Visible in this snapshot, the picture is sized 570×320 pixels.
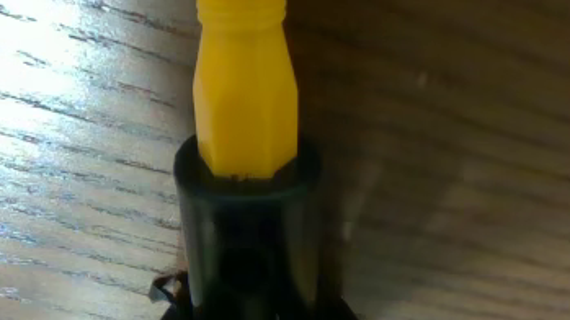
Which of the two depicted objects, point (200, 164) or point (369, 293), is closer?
point (200, 164)

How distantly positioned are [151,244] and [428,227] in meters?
0.044

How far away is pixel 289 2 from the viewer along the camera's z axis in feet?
0.205

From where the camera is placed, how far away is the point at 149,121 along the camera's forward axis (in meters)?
0.071

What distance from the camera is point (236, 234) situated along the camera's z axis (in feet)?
0.206

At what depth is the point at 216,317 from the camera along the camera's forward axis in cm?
7.0

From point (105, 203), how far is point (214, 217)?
0.025m

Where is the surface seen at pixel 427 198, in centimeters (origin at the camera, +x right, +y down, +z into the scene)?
(2.1, 0.6, 8.2)

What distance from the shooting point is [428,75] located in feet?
0.228

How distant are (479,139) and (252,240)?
0.117 feet

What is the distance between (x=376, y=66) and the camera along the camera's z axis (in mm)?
68

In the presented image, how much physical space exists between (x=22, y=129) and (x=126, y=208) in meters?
0.019

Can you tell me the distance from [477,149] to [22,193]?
67mm

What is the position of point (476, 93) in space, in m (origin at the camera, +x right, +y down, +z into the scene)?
(0.025, -0.009, 0.071)

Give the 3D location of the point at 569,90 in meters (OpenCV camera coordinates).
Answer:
(0.037, -0.009, 0.072)

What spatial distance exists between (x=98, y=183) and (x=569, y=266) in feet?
0.257

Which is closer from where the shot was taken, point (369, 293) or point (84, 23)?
point (84, 23)

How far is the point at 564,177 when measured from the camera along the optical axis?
0.265ft

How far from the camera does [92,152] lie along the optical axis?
0.240 feet

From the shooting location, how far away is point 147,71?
6.6 centimetres

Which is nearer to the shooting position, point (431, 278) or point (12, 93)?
point (12, 93)
